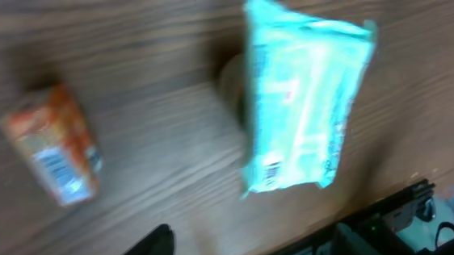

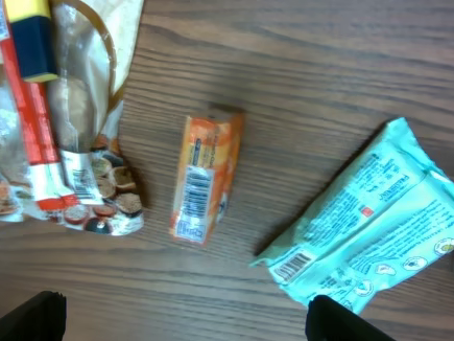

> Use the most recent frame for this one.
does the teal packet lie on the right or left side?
Right.
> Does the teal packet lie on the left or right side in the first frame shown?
Right.
